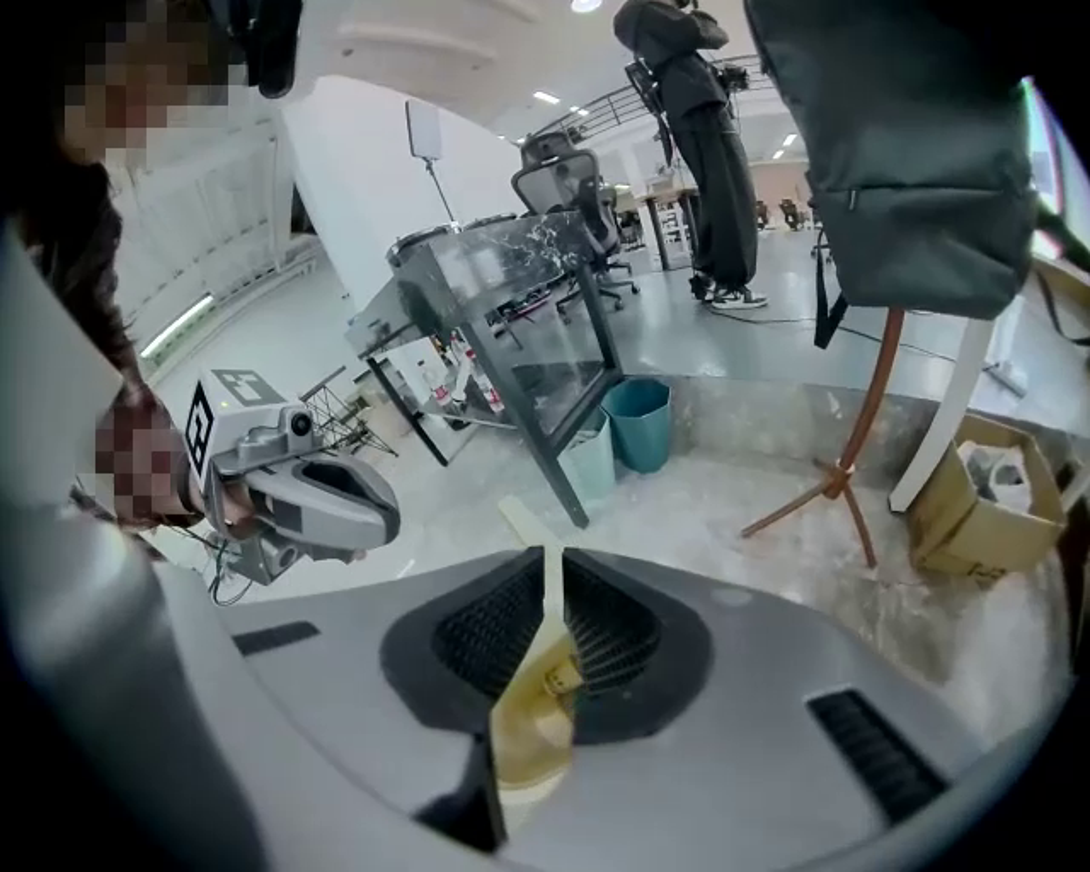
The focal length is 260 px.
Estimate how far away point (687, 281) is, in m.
1.715
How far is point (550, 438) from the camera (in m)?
0.683
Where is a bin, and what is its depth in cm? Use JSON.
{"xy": [637, 407], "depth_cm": 92.4}
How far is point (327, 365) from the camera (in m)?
3.453
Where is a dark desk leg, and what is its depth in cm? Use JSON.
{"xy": [377, 368], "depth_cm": 109.3}
